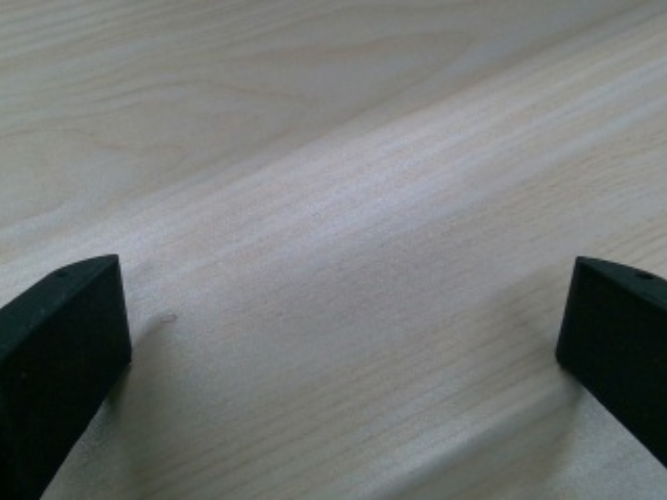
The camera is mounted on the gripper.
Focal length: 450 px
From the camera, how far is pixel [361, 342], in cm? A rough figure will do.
Approximately 12 cm.
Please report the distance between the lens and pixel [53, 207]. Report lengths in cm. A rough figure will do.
Approximately 13 cm.
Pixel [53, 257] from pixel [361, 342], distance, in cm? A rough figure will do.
Approximately 9 cm.
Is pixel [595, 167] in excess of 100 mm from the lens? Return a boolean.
True
